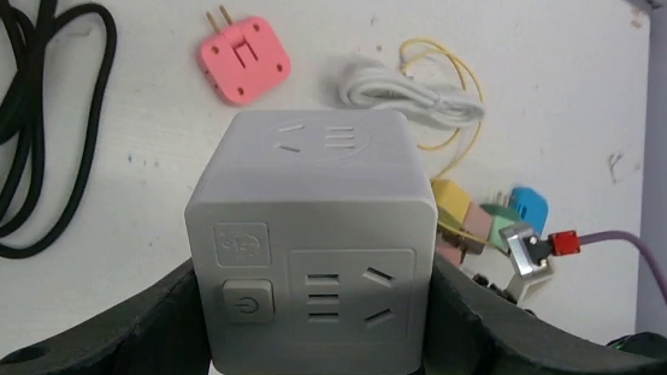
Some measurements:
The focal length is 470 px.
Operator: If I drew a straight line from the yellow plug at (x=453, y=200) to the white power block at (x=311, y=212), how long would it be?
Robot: About 39 cm.
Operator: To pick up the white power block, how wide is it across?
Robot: About 6 cm.
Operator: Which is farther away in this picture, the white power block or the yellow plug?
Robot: The yellow plug.
